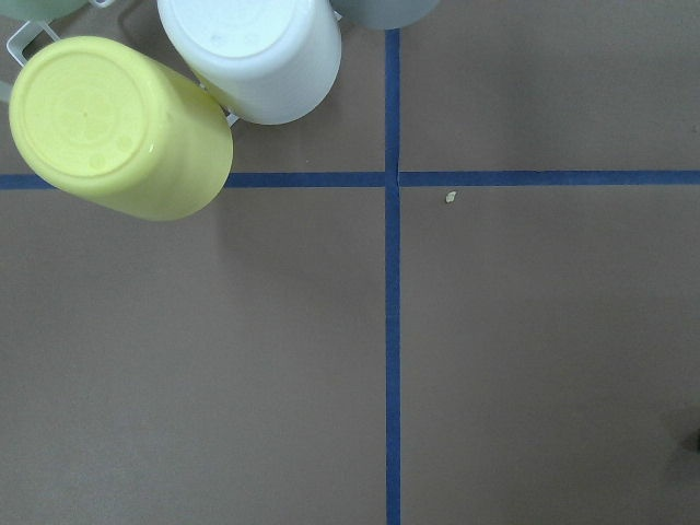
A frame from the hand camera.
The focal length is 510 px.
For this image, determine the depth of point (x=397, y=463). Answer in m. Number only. 0.35
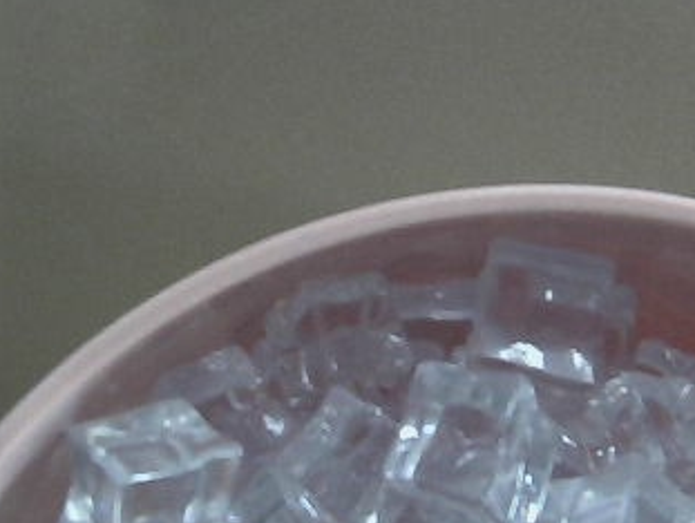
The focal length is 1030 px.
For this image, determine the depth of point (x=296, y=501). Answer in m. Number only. 0.18
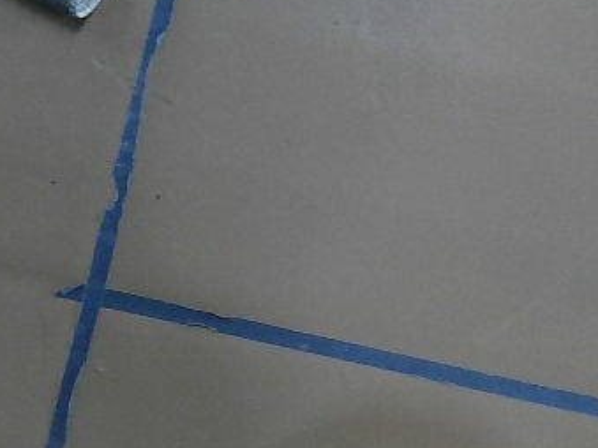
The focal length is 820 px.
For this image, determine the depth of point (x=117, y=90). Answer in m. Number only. 0.43
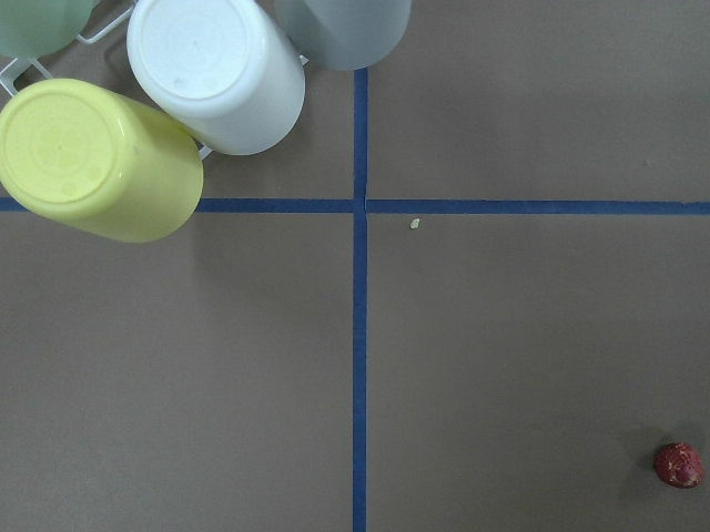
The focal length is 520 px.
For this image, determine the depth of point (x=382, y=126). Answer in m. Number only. 0.36
